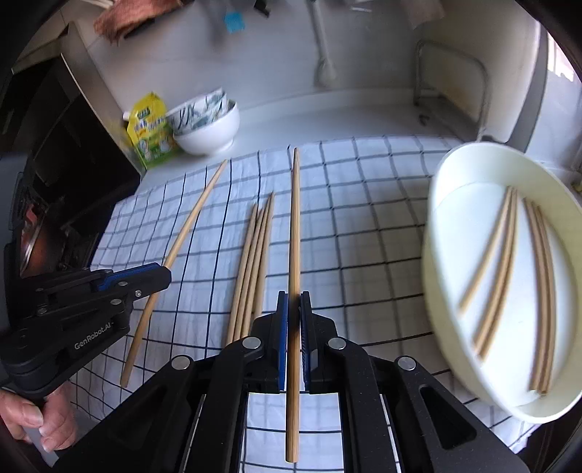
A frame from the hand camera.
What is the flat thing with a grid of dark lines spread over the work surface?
A checked cloth
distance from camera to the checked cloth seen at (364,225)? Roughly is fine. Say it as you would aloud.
Twenty-four centimetres.
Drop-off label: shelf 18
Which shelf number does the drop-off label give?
Shelf 18
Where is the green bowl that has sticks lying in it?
The bowl with sticks in it is white, not green, and it is on the right side.
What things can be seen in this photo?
Thin wooden sticks, a checked cloth, white bowls, a yellow pouch, black equipment and part of a hand
